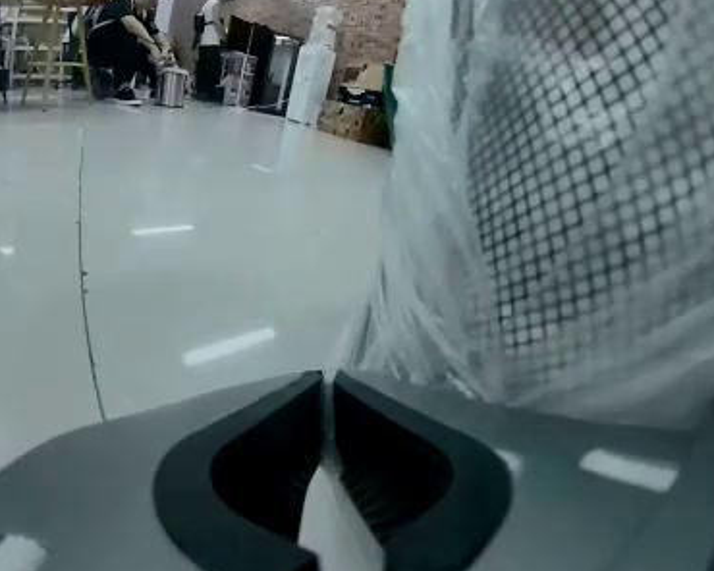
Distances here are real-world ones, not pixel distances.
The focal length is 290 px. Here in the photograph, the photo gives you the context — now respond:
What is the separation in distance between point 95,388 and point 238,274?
199 mm

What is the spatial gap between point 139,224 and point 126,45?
7.706 feet

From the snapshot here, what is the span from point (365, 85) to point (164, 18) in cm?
566.1

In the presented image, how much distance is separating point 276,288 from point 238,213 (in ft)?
0.729

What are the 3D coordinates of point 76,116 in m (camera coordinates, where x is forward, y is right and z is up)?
(0.864, -1.333, 0.756)

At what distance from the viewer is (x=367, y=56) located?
240.5cm

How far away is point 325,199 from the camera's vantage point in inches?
26.40

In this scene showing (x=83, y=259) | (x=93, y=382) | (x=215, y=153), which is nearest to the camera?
(x=93, y=382)

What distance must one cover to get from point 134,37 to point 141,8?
314 mm

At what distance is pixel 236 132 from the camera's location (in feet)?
4.184

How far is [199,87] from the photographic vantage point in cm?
312.3

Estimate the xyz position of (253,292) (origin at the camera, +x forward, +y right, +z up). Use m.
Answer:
(0.318, -0.116, -0.010)

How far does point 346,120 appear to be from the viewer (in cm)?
233.3

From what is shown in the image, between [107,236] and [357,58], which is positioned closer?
[107,236]

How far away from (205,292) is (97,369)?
0.442 ft

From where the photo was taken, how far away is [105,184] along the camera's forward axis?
16.37 inches

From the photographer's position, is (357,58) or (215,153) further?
(357,58)

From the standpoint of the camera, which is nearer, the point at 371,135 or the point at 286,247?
the point at 286,247

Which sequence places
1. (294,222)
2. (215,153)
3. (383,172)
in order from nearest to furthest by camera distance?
(294,222) < (215,153) < (383,172)

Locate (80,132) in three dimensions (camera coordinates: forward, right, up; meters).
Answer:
(0.669, -0.976, 0.508)

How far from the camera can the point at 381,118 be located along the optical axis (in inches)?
90.12

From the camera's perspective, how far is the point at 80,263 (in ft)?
0.816

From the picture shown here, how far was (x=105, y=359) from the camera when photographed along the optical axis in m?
0.186
